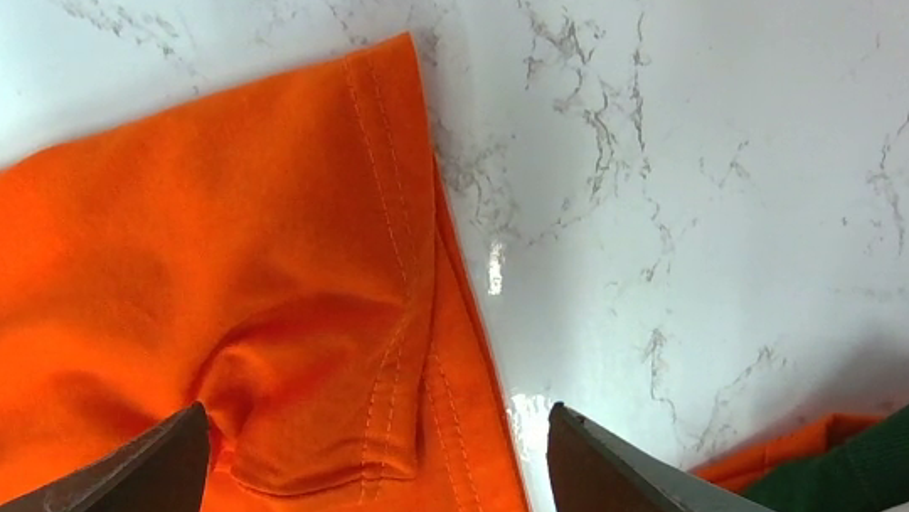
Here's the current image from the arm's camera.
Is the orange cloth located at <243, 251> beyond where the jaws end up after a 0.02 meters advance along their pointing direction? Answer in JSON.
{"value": true}

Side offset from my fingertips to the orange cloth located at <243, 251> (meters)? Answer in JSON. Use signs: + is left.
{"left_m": 0.033}

